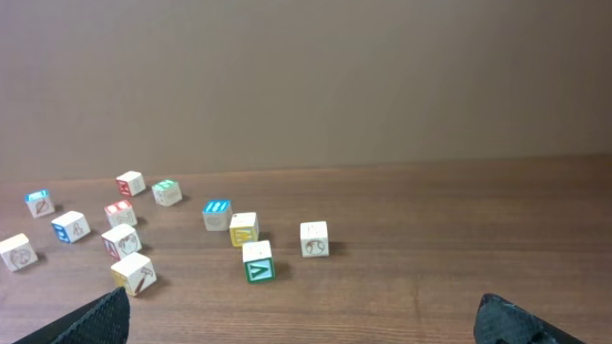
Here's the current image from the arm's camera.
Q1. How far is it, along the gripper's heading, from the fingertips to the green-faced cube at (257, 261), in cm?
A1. 22.9 cm

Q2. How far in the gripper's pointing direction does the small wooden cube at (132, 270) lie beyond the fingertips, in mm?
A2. 223 mm

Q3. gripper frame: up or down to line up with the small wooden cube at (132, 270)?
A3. down

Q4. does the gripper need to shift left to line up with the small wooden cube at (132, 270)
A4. yes

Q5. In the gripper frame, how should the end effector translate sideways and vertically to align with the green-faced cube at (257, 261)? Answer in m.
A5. 0.048 m left; 0.159 m down

